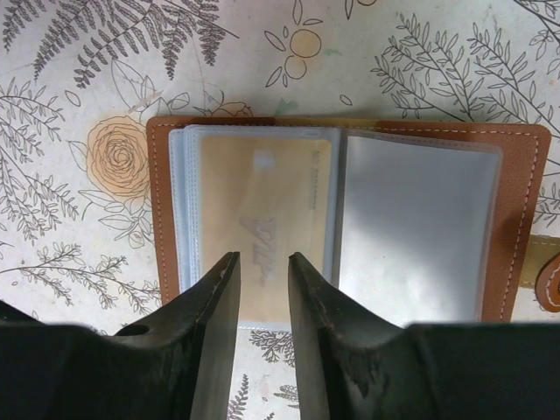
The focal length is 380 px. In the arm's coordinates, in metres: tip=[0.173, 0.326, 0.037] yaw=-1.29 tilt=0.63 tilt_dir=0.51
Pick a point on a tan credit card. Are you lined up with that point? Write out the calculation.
Tan credit card: at (262, 206)
Going straight down, the gripper lands at: (271, 244)
Gap right in the picture ≈ -0.003 m
Gap up in the picture ≈ 0.018 m
Picture right, in the arm's axes = (cos(yaw), sin(yaw)) = (cos(-1.29), sin(-1.29)) = (0.277, -0.961)
Picture up, in the arm's axes = (-sin(yaw), cos(yaw)) = (0.961, 0.277)
Move = gap right · picture right + gap up · picture up = -0.003 · (0.277, -0.961) + 0.018 · (0.961, 0.277) = (0.016, 0.008) m
Goal = tip + move = (0.173, 0.326) + (0.016, 0.008) = (0.189, 0.334) m
Distance to move = √(0.016² + 0.008²) = 0.018 m
Lined up (within 0.02 m)? 0.018 < 0.02, so yes
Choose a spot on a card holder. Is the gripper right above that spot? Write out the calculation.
Card holder: at (352, 136)
Going straight down, the gripper lands at: (271, 244)
Gap right in the picture ≈ 0.033 m
Gap up in the picture ≈ 0.048 m
Picture right, in the arm's axes = (cos(yaw), sin(yaw)) = (cos(-1.29), sin(-1.29)) = (0.277, -0.961)
Picture up, in the arm's axes = (-sin(yaw), cos(yaw)) = (0.961, 0.277)
Move = gap right · picture right + gap up · picture up = 0.033 · (0.277, -0.961) + 0.048 · (0.961, 0.277) = (0.055, -0.018) m
Goal = tip + move = (0.173, 0.326) + (0.055, -0.018) = (0.228, 0.308) m
Distance to move = √(0.055² + (-0.018)²) = 0.058 m
Lined up (within 0.02 m)? 0.058 ≥ 0.02, so no
